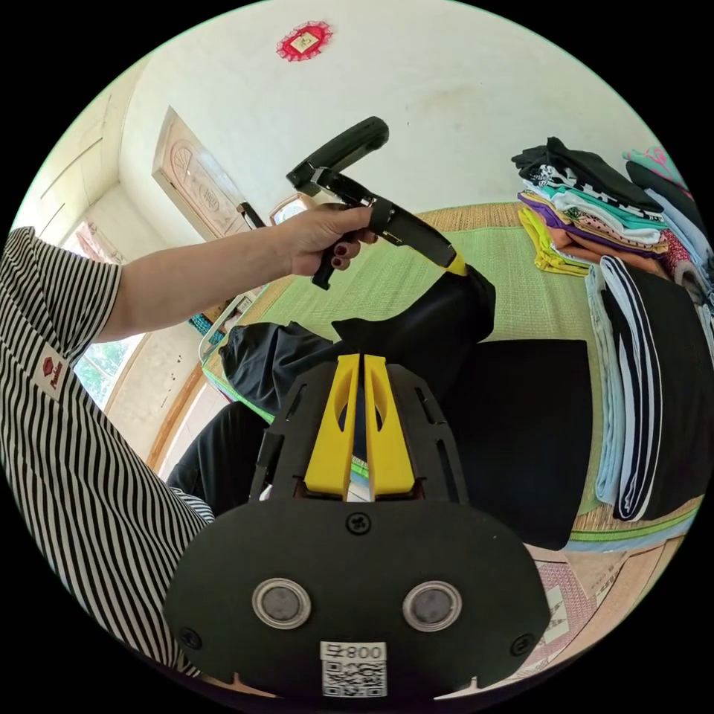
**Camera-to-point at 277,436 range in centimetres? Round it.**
7 cm

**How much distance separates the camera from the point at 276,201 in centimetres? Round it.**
97 cm

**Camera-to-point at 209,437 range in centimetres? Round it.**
43 cm

